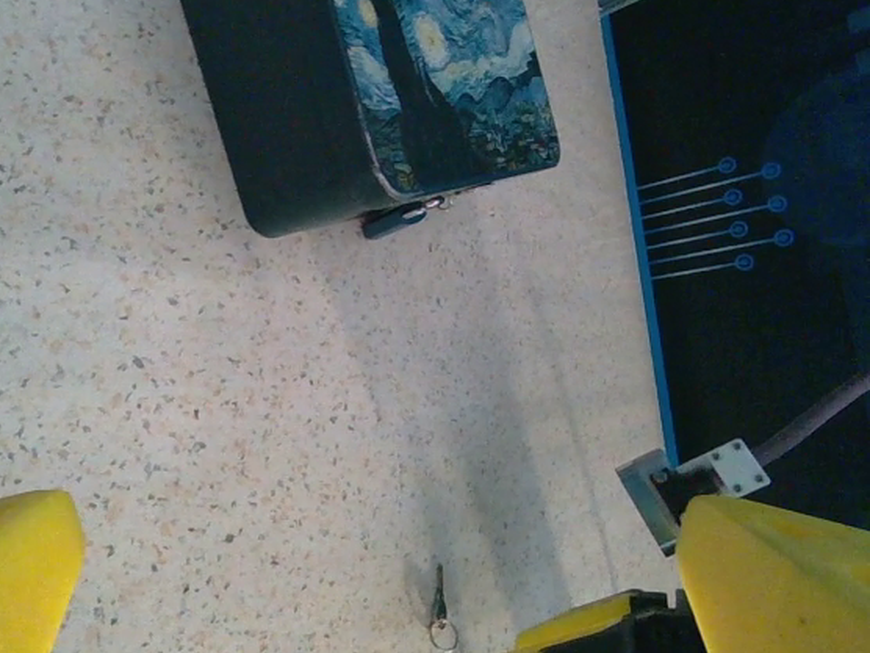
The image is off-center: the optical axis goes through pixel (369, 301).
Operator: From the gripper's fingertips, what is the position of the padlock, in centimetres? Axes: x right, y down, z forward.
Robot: 1.5, -7.5, 20.7
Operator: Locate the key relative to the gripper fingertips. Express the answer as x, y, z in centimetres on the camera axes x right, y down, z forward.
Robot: 3.5, 12.2, 21.7
